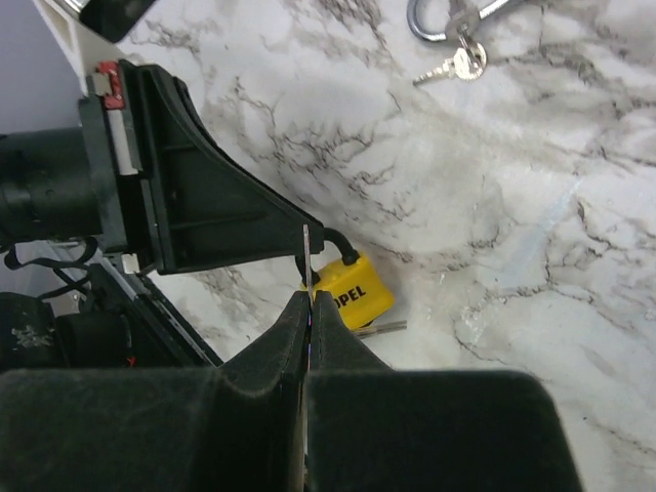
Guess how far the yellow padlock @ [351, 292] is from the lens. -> Estimated at 236mm.
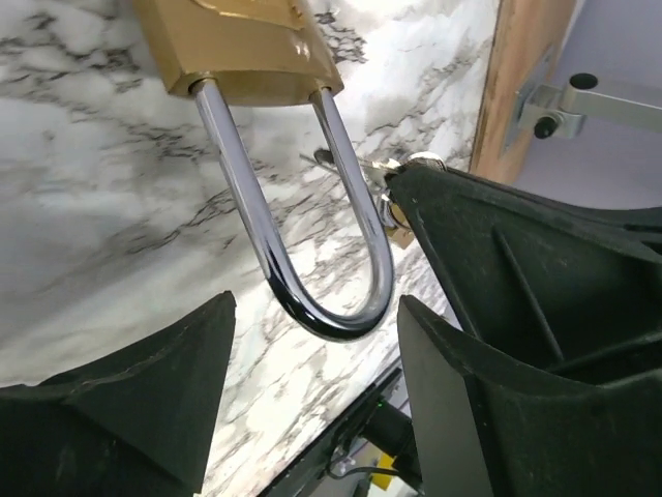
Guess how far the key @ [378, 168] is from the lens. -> Estimated at 134mm.
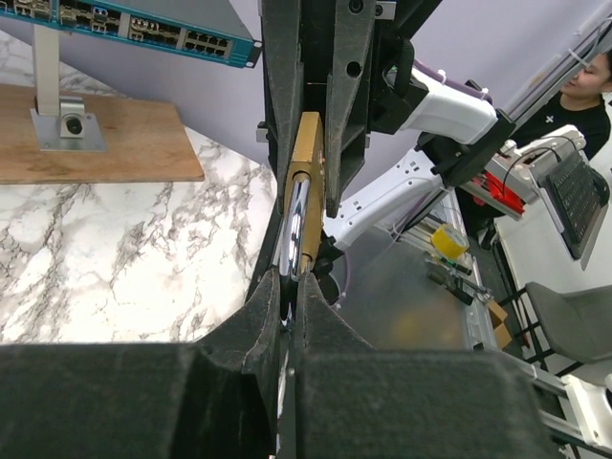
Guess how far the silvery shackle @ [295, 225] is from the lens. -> Estimated at 142mm.
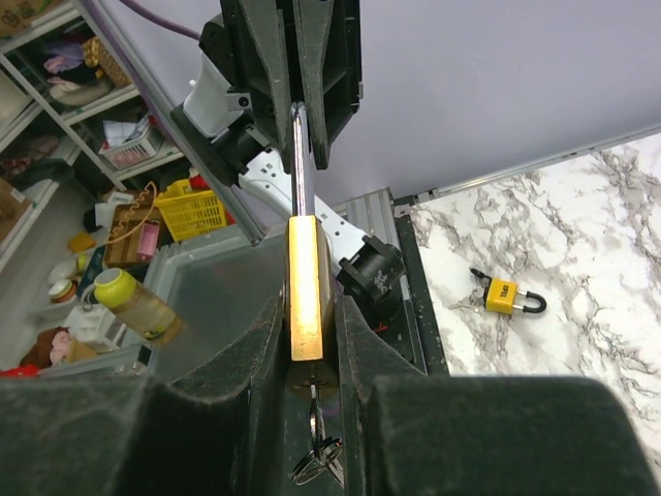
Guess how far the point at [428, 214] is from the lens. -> Estimated at 754mm.
